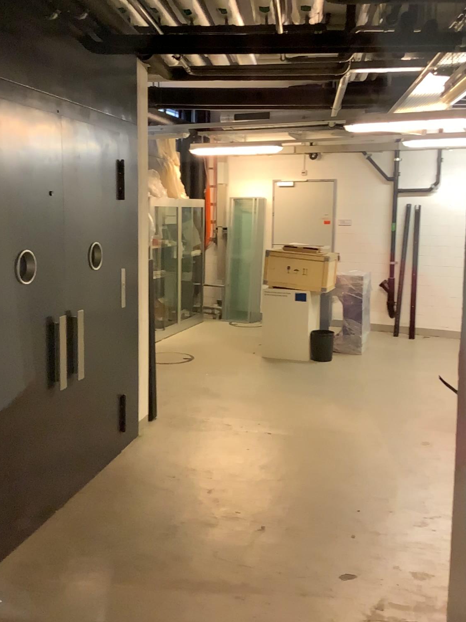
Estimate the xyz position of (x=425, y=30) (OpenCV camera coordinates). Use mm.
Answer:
(649, -944, 2178)

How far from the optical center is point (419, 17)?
2194 mm

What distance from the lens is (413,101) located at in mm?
2213

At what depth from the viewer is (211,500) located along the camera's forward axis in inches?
169

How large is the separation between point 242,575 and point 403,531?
106 cm

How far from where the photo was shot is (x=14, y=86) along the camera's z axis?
2.34 metres

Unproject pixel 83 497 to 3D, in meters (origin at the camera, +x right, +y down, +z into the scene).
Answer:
(-0.96, 1.19, 4.32)

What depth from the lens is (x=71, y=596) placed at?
326 centimetres

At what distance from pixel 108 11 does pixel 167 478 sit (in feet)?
10.5

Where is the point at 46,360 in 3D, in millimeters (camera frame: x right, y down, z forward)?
(-1145, 299, 4097)

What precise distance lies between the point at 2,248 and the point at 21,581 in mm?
1747

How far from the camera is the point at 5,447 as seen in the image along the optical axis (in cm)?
361

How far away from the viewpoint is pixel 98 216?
15.3ft

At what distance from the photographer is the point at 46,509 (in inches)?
160

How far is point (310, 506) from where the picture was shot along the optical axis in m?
4.21
